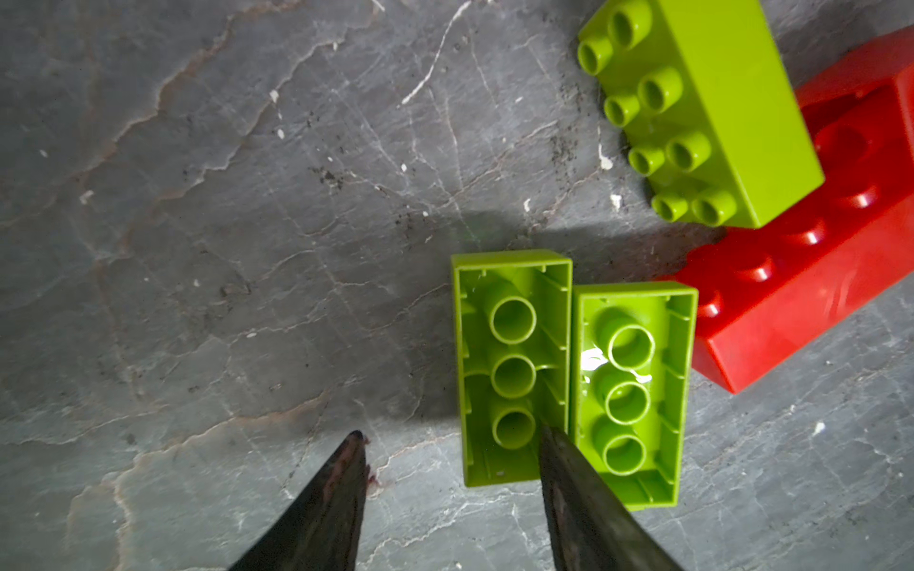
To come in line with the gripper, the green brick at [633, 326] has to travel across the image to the left.
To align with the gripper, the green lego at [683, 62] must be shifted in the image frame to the left.
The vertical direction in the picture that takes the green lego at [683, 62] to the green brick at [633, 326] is down.
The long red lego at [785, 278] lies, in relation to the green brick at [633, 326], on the right side of it in the image.
